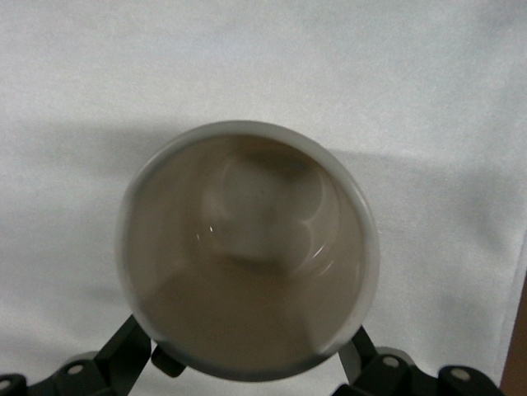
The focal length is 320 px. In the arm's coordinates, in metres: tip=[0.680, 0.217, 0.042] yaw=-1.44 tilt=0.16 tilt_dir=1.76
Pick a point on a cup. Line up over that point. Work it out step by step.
Cup: pixel (248, 247)
Spot straight below the gripper: (244, 315)
Error right in the picture ≈ -0.001 m
Error up in the picture ≈ 0.029 m
Picture right, in the arm's axes = (cos(yaw), sin(yaw)) = (cos(-1.44), sin(-1.44)) = (0.130, -0.991)
Picture up, in the arm's axes = (-sin(yaw), cos(yaw)) = (0.991, 0.130)
Move = error right × picture right + error up × picture up = -0.001 × (0.130, -0.991) + 0.029 × (0.991, 0.130) = (0.029, 0.005) m
Goal = tip + move = (0.680, 0.217) + (0.029, 0.005) = (0.709, 0.222) m
Distance to move = √(0.029² + 0.005²) = 0.029 m
Lined up before the move (within 0.02 m)? 0.029 ≥ 0.02, so no
